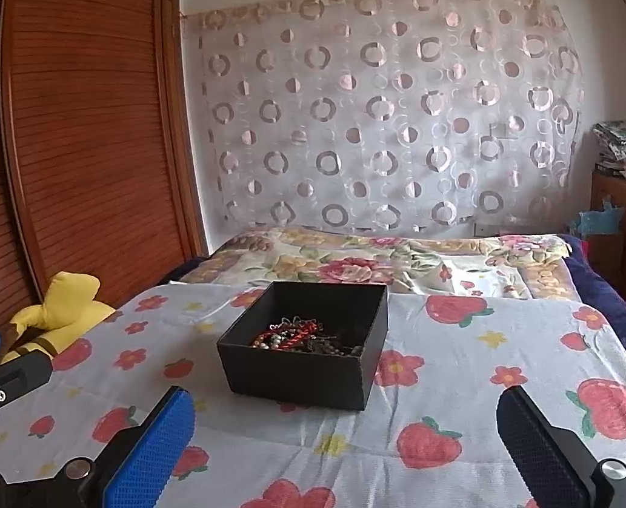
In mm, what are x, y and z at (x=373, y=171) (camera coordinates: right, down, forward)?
(341, -476, 2091)

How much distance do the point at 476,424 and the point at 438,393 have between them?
0.157 feet

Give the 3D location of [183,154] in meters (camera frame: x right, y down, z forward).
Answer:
(-0.522, -0.405, 1.402)

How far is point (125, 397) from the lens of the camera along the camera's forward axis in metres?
0.326

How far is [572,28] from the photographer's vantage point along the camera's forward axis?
1.445 m

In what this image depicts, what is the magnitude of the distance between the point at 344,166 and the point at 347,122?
0.854 feet

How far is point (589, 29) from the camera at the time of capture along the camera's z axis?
1.407 meters

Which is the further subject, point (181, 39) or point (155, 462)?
point (181, 39)

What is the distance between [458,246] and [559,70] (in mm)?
1313

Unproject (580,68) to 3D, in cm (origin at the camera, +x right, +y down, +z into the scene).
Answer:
(146.5, -110.7, 151.4)

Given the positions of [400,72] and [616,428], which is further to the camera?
[400,72]

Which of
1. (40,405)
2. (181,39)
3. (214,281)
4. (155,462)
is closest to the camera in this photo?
(155,462)

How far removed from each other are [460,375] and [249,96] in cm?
215.9

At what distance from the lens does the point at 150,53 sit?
3.787 feet

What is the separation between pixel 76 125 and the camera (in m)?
0.882

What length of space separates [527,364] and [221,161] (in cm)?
226.0

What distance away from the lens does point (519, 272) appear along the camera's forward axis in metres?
1.062

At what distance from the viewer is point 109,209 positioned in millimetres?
1047

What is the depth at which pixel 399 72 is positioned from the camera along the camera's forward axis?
1853 millimetres

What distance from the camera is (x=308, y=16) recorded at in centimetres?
185.6

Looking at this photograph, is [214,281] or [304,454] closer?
[304,454]

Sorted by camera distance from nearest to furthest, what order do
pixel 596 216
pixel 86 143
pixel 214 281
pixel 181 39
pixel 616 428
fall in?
pixel 616 428 < pixel 86 143 < pixel 214 281 < pixel 596 216 < pixel 181 39

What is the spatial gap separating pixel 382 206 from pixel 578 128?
1.282m
